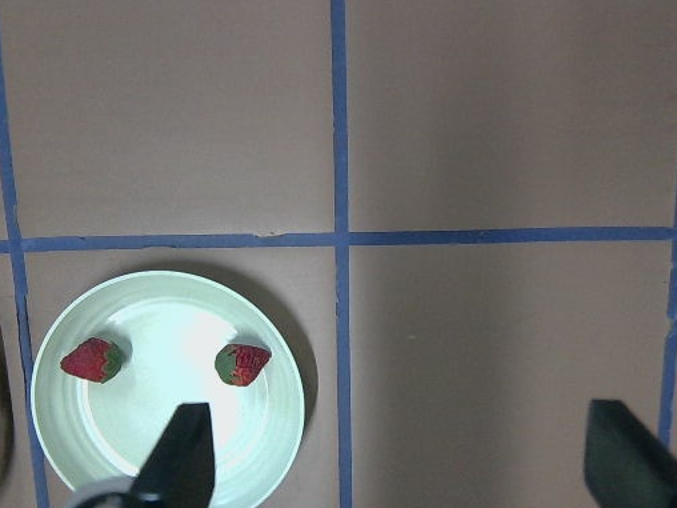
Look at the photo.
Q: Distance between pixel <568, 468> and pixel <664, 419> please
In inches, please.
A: 3.1 inches
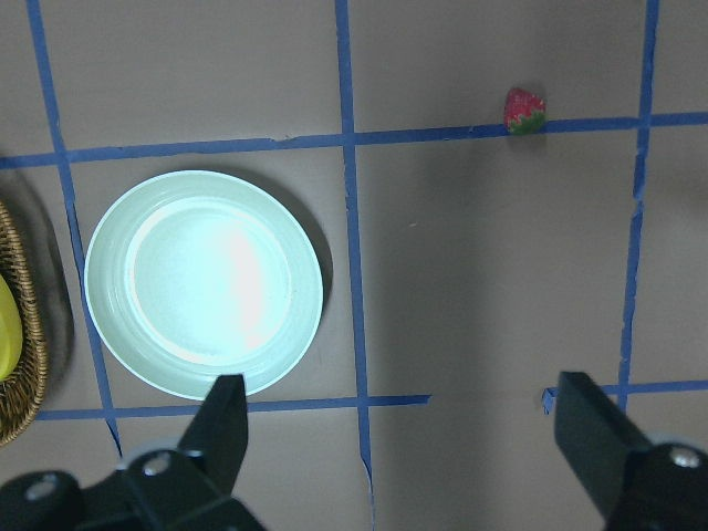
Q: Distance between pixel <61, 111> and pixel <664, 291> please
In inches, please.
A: 20.9 inches
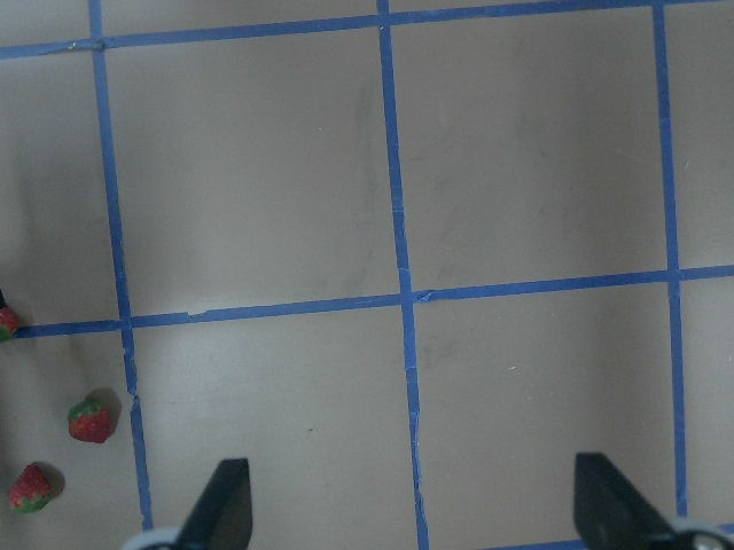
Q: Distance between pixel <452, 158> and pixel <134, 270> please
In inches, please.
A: 11.4 inches
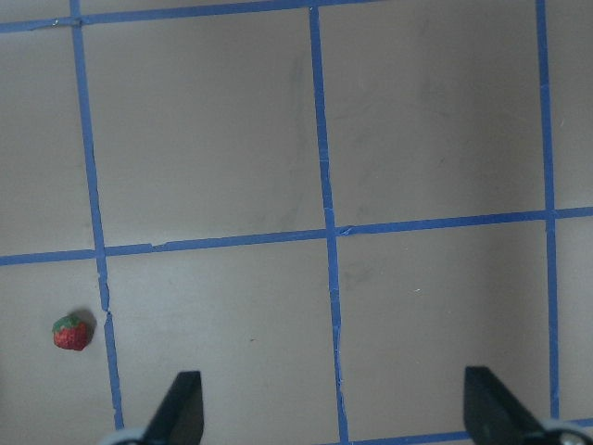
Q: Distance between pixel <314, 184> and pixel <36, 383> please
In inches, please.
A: 14.3 inches
